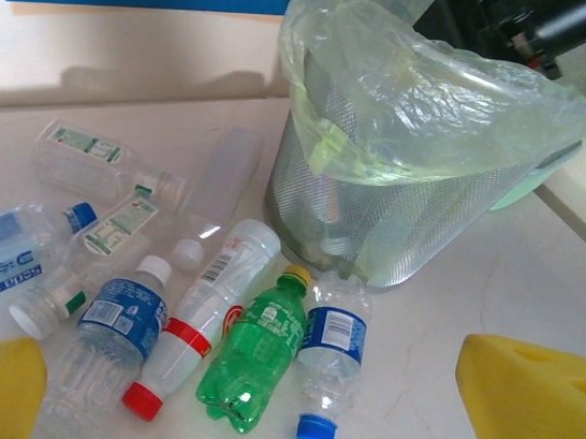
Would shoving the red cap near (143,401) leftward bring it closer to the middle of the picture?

no

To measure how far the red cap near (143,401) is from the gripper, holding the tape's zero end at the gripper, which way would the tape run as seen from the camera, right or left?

left

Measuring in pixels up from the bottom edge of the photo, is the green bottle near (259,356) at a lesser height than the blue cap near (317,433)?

no

